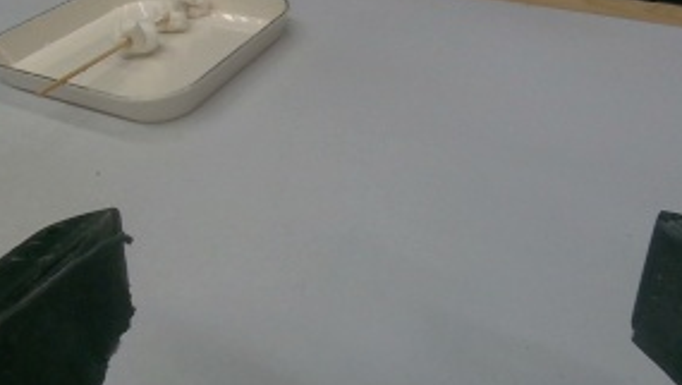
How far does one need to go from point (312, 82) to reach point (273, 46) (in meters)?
0.055

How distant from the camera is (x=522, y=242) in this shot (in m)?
0.207

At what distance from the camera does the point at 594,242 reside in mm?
207

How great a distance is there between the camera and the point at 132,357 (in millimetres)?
170

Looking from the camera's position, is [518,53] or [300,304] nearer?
[300,304]

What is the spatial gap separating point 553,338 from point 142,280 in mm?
148

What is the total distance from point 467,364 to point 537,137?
0.448ft

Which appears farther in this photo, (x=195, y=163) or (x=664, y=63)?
(x=664, y=63)

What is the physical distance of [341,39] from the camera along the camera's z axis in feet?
1.133

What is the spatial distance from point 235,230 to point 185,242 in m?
0.021

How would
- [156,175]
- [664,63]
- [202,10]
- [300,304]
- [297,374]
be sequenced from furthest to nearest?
[202,10], [664,63], [156,175], [300,304], [297,374]

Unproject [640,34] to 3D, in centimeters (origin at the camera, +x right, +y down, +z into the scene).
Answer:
(19.6, -10.3, 34.6)

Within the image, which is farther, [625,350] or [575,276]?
[575,276]

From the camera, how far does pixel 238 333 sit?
17.6cm

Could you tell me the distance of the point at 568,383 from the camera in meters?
0.162

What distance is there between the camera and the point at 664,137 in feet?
0.852

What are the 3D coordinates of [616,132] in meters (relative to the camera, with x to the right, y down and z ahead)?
(0.137, -0.030, 0.263)

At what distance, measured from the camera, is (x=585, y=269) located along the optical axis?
0.198 meters

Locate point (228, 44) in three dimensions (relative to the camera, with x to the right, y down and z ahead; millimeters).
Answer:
(-73, -96, 337)

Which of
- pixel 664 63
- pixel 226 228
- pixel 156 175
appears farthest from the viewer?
pixel 664 63

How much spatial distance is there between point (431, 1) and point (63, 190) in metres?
0.288

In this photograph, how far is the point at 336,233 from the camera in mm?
213

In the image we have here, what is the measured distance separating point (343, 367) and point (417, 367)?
0.94 inches
